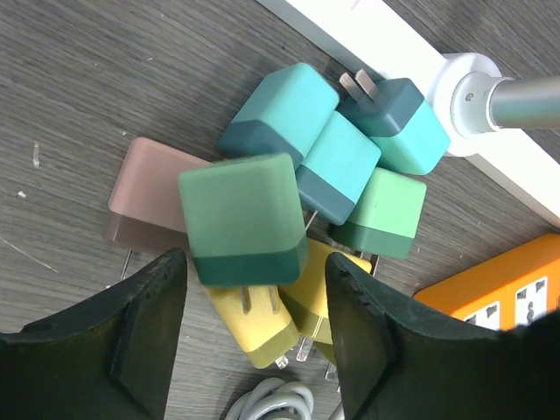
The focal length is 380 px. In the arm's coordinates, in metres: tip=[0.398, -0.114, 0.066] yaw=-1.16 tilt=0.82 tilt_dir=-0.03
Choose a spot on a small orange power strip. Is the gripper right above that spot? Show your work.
Small orange power strip: at (537, 279)
Spot straight below the gripper: (254, 257)
Gap right in the image ≈ 0.220 m
Gap up in the image ≈ -0.043 m
Image right, in the arm's axes = (cos(yaw), sin(yaw)) = (cos(-1.16), sin(-1.16)) = (0.399, -0.917)
Image up, in the arm's axes = (-sin(yaw), cos(yaw)) = (0.917, 0.399)
Move = gap right × image right + gap up × image up = 0.220 × (0.399, -0.917) + (-0.043) × (0.917, 0.399) = (0.048, -0.219) m
Goal = tip + move = (0.398, -0.114) + (0.048, -0.219) = (0.446, -0.333) m
Distance to move = √(0.048² + (-0.219)²) = 0.224 m
Lined up (within 0.02 m)? 0.224 ≥ 0.02, so no
